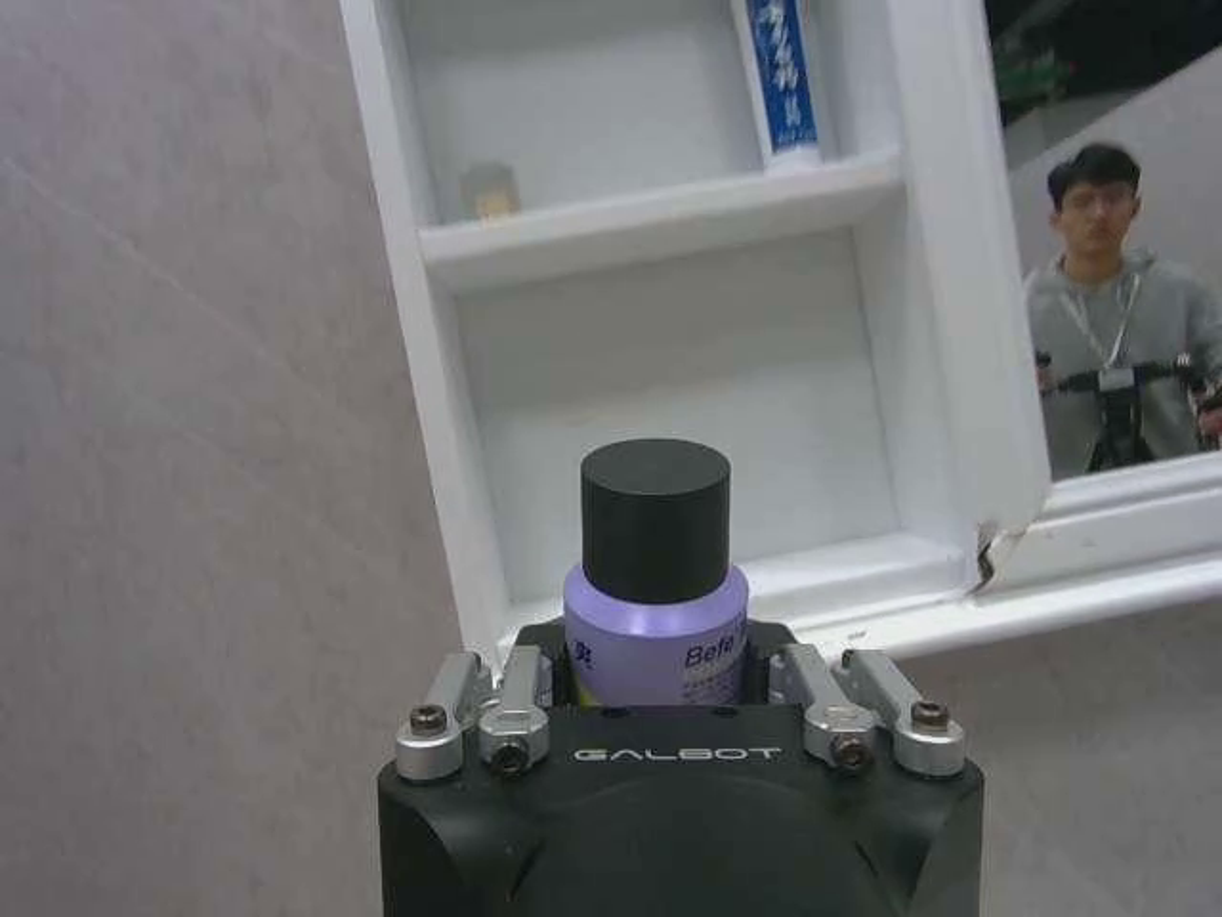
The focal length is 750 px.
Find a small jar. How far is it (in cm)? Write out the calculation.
Position in the image: (489, 186)
Edge pixels: (458, 195), (516, 186)
Size in the image = √((516 − 458)² + (195 − 186)²) = 59 px
Real size ≈ 3.4 cm
Depth = focal length × real size ÷ size in the image = 750 × 3.4 ÷ 59 = 43.2 cm
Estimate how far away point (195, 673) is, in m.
0.49
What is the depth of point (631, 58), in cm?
46.3
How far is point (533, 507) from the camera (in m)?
0.49
